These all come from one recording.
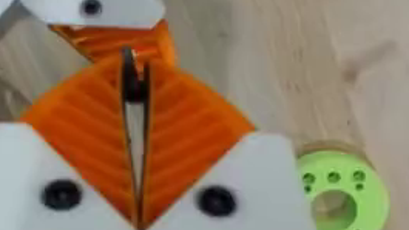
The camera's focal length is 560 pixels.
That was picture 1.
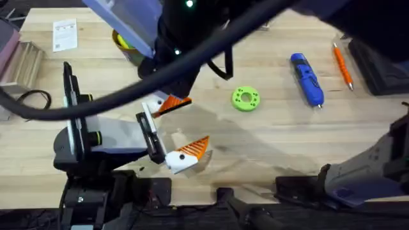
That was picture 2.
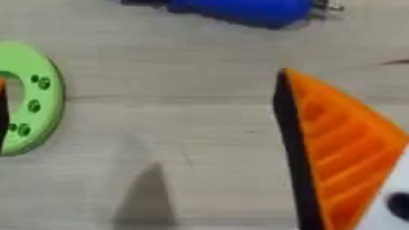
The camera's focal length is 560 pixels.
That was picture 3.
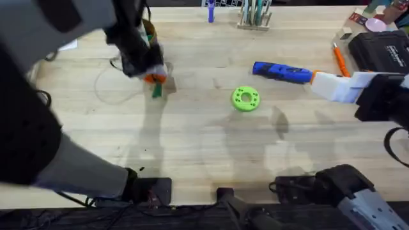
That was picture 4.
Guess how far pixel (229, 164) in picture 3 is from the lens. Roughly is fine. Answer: Around 43 cm.
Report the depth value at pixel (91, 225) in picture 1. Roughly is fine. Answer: 11 cm, roughly.
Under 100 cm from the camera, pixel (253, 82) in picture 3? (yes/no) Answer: Yes.
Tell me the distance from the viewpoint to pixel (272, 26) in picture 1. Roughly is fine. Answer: The camera is 43 cm from pixel (272, 26) in picture 1.
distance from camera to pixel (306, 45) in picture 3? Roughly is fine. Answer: About 45 cm from the camera.
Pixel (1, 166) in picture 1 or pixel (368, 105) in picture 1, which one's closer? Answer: Pixel (1, 166) in picture 1 is in front.
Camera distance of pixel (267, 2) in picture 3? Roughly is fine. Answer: 42 cm, roughly.
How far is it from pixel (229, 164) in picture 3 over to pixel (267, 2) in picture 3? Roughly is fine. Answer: I get 12 cm.
